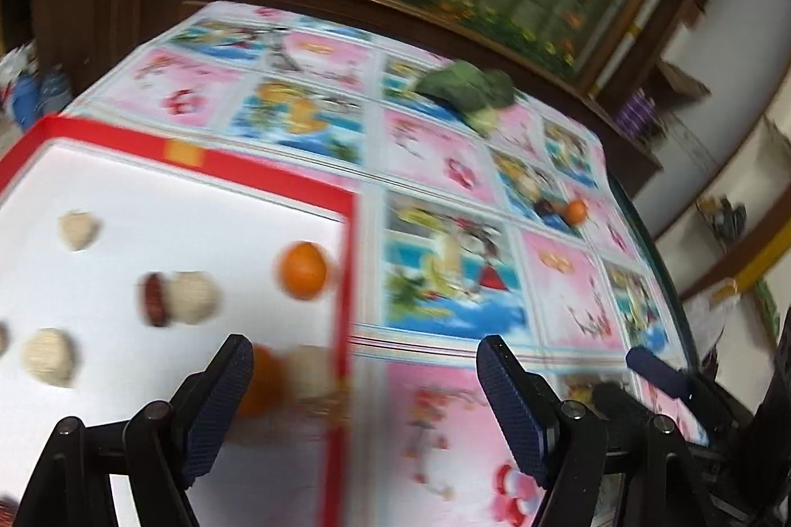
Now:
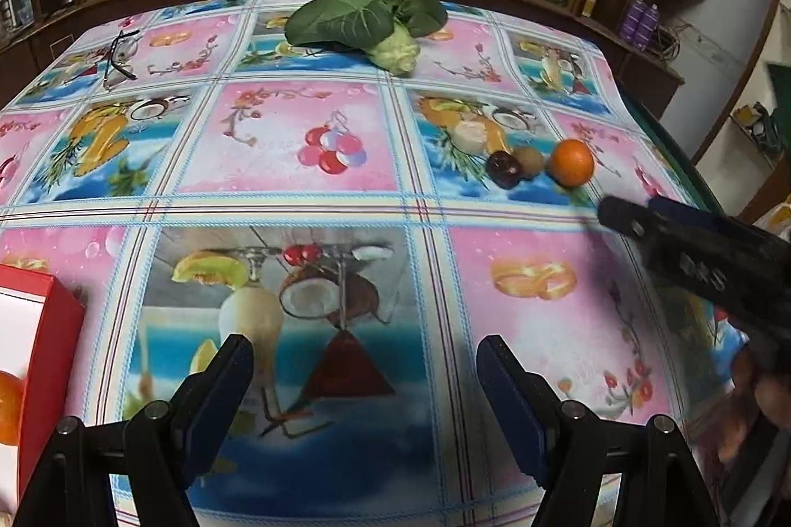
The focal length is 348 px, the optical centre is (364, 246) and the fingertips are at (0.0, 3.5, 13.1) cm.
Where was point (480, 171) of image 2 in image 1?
[529, 205]
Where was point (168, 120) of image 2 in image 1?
[350, 119]
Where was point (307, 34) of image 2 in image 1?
[430, 88]
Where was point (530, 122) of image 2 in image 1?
[551, 183]
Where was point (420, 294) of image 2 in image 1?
[513, 255]
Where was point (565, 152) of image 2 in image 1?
[573, 207]
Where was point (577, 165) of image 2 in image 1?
[577, 215]
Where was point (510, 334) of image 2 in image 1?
[548, 281]
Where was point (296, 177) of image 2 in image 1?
[450, 184]
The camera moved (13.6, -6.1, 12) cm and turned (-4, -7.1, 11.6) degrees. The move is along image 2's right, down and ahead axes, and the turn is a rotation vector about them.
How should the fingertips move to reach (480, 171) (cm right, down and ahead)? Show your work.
In image 1: (529, 205)
Lens distortion: too large to triangulate
Estimated depth ≈ 19.5 cm
Right of the camera ≈ 6.8 cm
Down from the camera ≈ -4.4 cm
Offset = (right, down, depth) − fingertips = (6.8, -4.4, 19.5) − (0.0, 3.5, 13.1) = (6.8, -7.9, 6.4) cm
Between the fingers? no
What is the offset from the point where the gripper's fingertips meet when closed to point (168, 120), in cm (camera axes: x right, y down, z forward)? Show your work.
In image 1: (350, 119)
Lens distortion: too large to triangulate
Estimated depth ≈ 19.9 cm
Right of the camera ≈ -13.4 cm
Down from the camera ≈ -8.6 cm
Offset = (right, down, depth) − fingertips = (-13.4, -8.6, 19.9) − (0.0, 3.5, 13.1) = (-13.4, -12.1, 6.8) cm
Between the fingers? no
